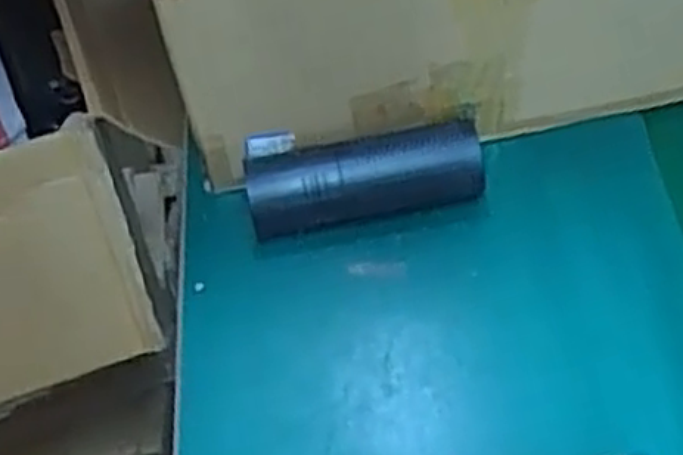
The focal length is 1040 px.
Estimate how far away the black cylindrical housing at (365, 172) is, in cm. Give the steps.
Endpoints: (247, 201), (482, 155)
True span: about 16.9 cm
Span in pixels = sqrt((482 - 247)^2 + (201 - 155)^2) = 239 px
Distance from the camera = focal length * true span / span in pixels = 1040 * 16.9 / 239 = 73.5 cm
